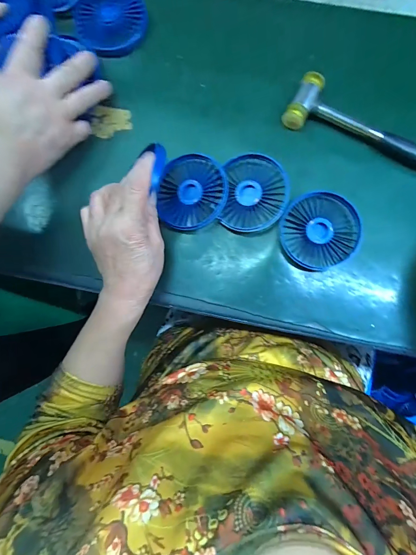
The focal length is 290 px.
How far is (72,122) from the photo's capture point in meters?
0.316

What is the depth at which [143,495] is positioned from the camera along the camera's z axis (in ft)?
0.550

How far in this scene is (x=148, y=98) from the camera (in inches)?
14.07

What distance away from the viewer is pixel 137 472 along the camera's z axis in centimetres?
17.9

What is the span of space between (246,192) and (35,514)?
320mm

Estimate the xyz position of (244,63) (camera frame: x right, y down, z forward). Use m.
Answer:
(0.045, -0.263, 0.355)

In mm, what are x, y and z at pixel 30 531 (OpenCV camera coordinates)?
(-99, 142, 161)

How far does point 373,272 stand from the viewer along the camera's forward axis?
1.069ft

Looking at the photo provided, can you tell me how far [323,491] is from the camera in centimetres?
17.9

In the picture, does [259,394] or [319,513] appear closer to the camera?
[319,513]

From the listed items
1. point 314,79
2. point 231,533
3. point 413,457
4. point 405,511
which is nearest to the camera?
point 231,533

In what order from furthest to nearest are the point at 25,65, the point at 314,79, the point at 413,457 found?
the point at 314,79, the point at 25,65, the point at 413,457

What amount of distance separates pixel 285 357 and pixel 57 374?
256mm

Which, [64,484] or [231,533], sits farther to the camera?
[64,484]

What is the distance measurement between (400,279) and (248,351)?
7.55 inches

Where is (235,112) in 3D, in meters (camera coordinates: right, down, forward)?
(0.034, -0.201, 0.353)

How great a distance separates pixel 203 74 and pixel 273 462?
412 mm

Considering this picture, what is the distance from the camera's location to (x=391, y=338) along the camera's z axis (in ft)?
1.055

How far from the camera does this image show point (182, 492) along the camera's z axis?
0.178m

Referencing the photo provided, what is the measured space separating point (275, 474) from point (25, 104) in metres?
0.381

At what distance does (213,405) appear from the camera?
0.228 meters

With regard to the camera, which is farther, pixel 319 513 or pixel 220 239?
pixel 220 239

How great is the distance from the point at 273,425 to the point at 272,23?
0.443 meters
